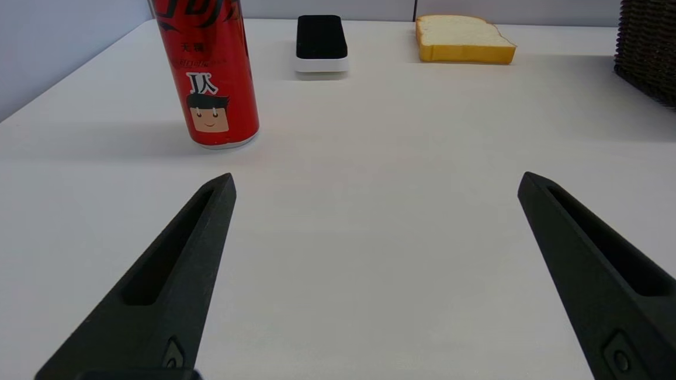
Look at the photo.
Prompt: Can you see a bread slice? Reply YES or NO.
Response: YES

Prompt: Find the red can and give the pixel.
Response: [211, 68]

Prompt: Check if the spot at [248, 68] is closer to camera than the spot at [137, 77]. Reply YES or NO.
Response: YES

